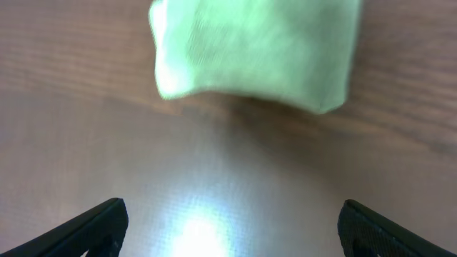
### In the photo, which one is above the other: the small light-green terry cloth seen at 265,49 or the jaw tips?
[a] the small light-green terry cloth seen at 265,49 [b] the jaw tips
a

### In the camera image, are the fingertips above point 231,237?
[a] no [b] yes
b

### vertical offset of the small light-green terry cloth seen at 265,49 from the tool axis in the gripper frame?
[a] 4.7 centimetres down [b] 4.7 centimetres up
b

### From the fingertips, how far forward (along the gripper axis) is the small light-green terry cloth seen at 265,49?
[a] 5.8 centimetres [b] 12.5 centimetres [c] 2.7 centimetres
b

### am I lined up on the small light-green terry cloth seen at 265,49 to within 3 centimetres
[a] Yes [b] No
b

